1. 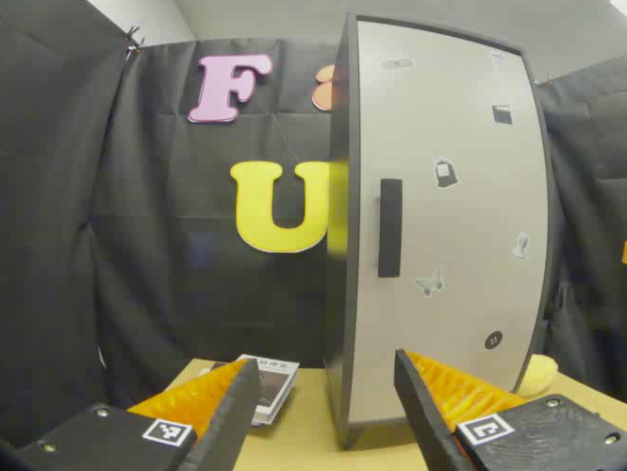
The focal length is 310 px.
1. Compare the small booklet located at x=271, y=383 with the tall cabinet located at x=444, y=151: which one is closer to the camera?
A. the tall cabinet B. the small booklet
A.
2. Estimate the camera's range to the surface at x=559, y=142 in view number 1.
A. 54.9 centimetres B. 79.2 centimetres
B.
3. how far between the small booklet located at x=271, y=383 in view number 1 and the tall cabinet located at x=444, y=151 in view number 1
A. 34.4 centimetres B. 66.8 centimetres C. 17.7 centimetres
B.
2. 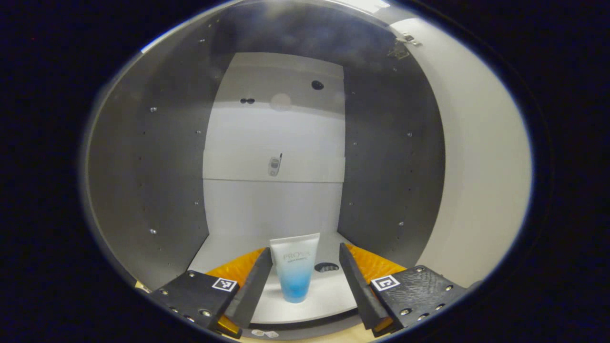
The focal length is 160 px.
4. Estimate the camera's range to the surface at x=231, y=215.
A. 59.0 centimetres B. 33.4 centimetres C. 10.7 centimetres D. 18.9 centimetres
B.
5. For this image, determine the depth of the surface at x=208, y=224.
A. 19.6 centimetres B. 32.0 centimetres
B.
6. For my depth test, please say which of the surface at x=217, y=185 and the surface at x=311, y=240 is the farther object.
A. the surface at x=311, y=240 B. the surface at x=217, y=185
B.
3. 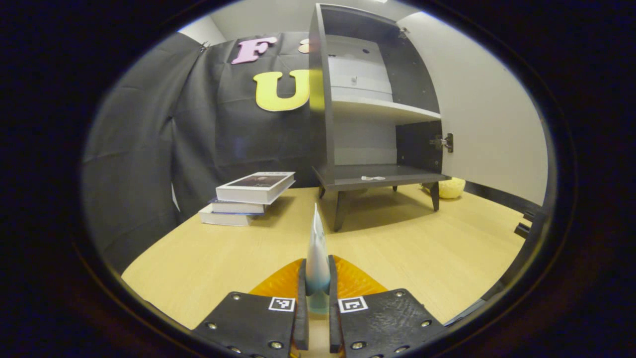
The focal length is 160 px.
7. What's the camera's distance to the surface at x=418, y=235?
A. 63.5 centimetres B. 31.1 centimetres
B.
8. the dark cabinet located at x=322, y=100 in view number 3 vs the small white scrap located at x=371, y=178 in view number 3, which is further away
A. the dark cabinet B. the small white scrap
B.
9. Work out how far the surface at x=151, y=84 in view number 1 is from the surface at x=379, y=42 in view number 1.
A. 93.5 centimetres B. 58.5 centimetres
A.
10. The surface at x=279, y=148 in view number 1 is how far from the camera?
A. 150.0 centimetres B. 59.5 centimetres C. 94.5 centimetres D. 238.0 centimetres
C.
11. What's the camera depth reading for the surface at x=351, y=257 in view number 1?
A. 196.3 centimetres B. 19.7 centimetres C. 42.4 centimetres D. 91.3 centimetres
C.
